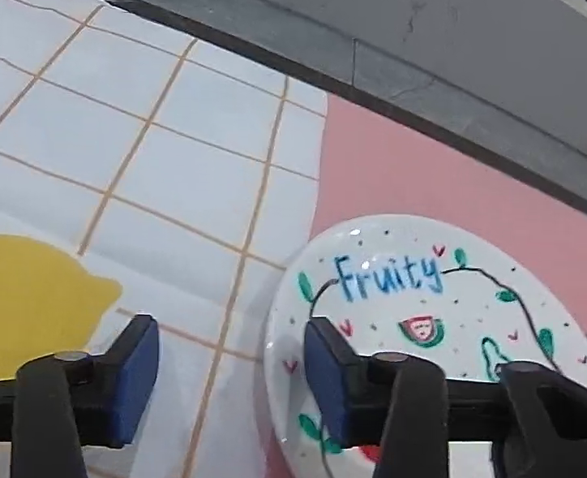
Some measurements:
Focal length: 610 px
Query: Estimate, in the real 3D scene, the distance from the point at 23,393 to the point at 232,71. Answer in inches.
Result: 8.6 in
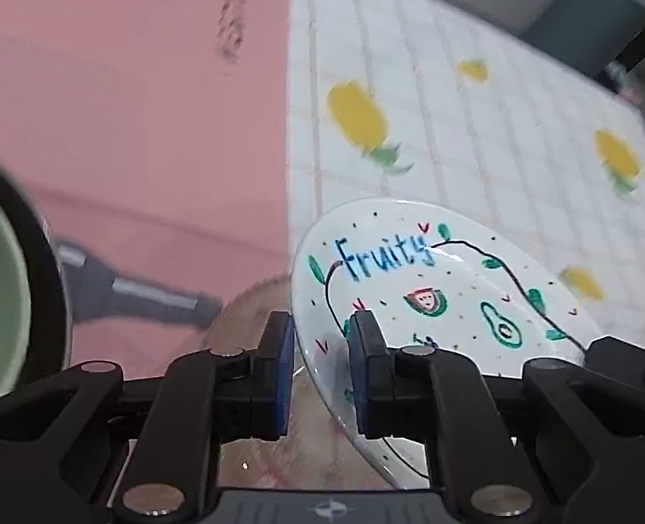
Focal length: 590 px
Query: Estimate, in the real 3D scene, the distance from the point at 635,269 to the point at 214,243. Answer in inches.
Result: 15.3 in
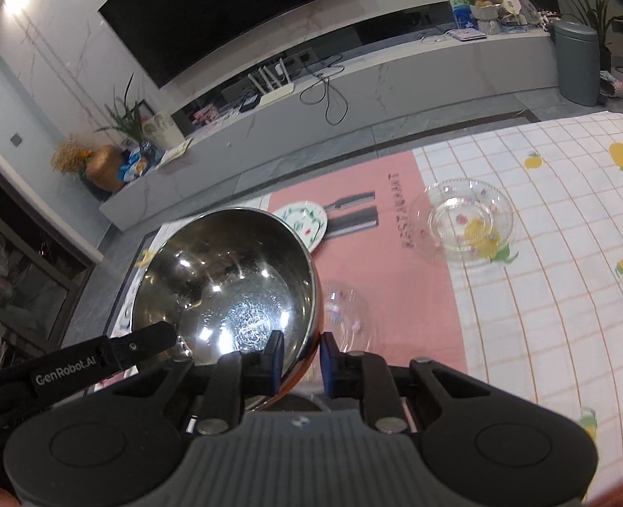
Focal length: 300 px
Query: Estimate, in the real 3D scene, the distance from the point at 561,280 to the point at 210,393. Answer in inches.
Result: 14.4 in
